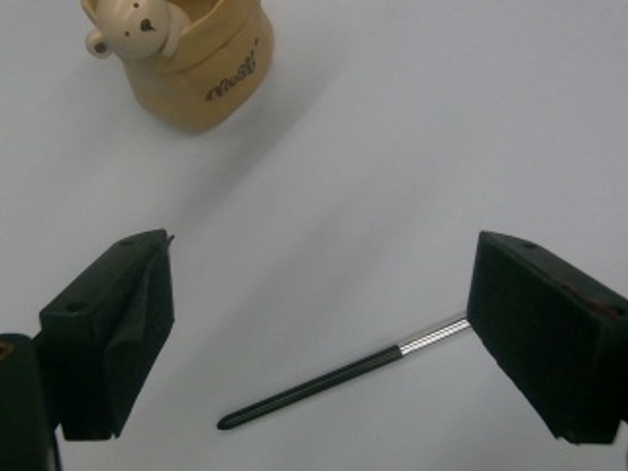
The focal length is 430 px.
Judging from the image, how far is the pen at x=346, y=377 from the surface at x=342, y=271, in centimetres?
around 5.5 centimetres
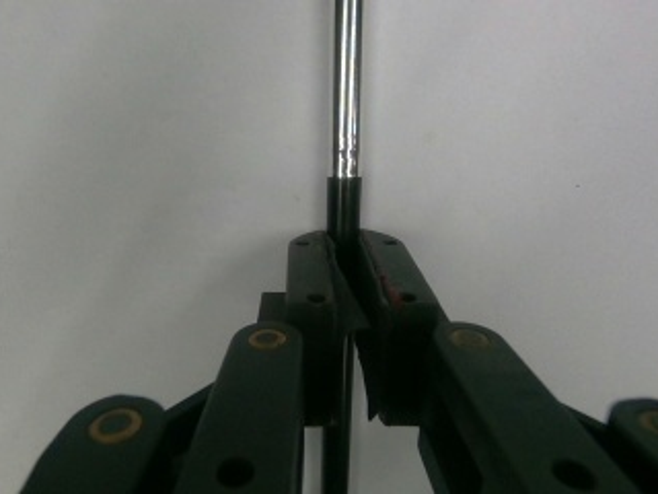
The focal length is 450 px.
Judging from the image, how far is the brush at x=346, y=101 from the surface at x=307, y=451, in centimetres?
around 7.9 centimetres
